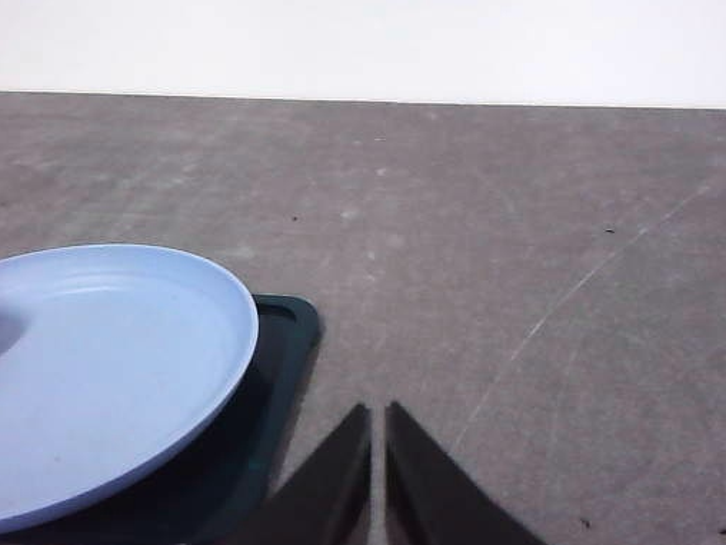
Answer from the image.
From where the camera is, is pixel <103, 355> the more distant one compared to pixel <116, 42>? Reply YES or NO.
NO
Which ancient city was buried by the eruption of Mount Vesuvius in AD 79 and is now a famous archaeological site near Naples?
Pompeii
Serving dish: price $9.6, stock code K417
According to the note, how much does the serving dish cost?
$9.6
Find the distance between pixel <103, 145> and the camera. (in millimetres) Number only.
611
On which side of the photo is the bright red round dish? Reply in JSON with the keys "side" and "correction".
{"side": "left", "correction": "The round dish is light blue, not bright red."}
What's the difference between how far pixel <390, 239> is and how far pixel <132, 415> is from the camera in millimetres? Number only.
152
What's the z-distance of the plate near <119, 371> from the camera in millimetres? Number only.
323
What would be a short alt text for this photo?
Pale blue plate on a dark tray
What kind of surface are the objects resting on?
A scuffed greyish-brown surface
